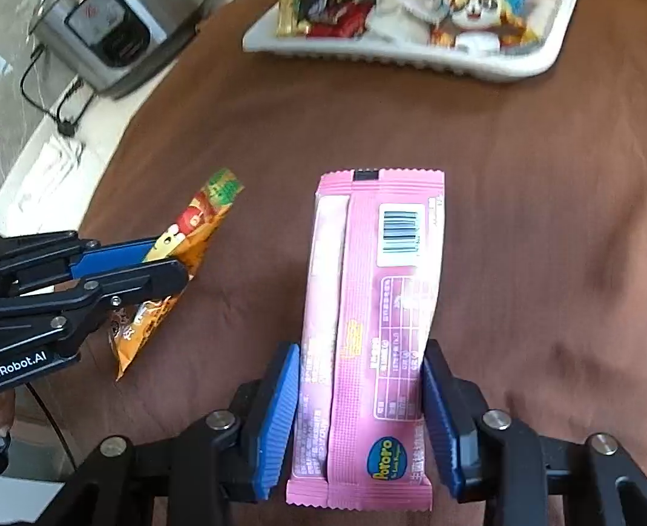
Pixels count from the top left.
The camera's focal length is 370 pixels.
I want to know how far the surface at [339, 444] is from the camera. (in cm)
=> 10.7 cm
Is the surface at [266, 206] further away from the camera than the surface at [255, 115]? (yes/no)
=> no
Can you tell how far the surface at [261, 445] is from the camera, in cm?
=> 7.2 cm
